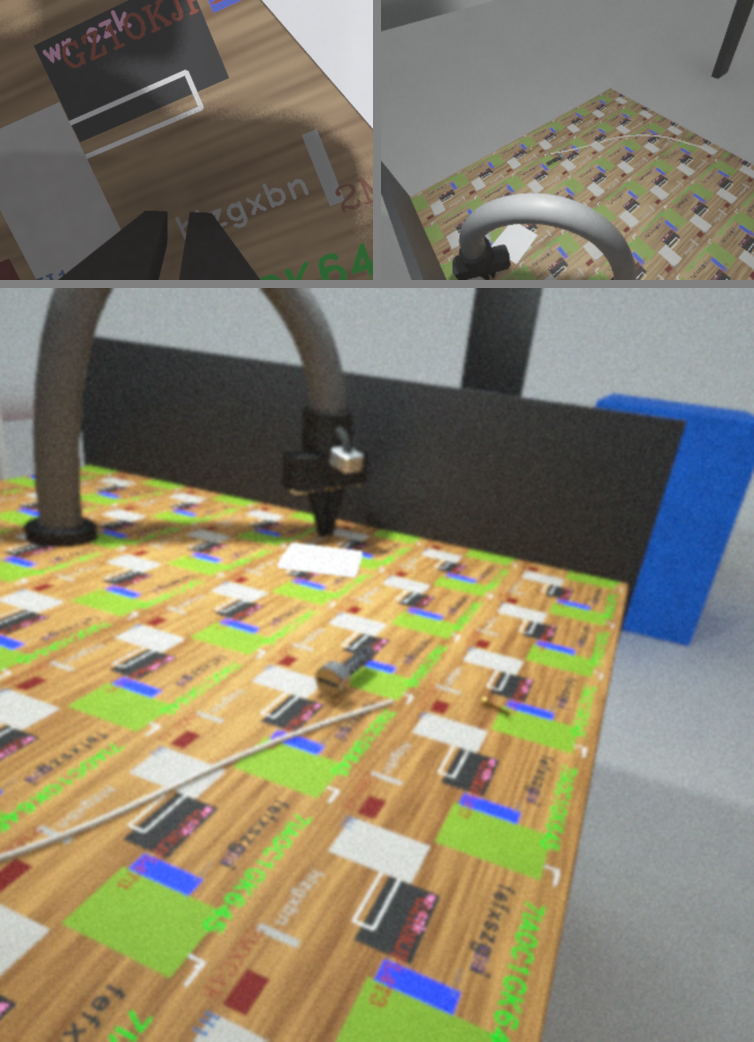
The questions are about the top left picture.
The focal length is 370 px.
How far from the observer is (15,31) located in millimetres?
119

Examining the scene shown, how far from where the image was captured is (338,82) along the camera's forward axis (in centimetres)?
10.8

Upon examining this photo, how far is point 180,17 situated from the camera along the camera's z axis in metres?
0.112

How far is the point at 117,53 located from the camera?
0.116 m

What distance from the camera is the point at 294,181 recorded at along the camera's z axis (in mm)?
117

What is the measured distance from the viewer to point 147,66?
4.57 inches

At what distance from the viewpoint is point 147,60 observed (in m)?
0.116
